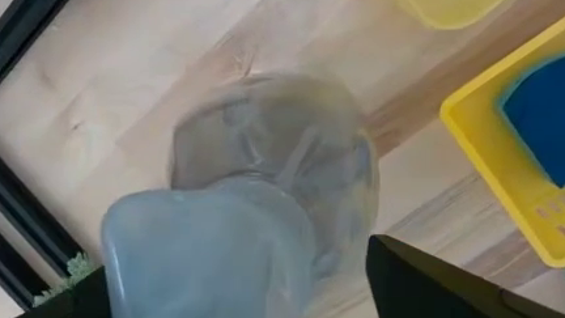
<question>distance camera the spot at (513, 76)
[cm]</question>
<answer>27.2cm</answer>
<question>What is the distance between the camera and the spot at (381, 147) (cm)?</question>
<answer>29.5cm</answer>
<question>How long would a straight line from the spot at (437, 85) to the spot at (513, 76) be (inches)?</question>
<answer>1.6in</answer>
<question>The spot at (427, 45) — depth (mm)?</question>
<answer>278mm</answer>
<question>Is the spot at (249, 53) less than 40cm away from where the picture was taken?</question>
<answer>yep</answer>
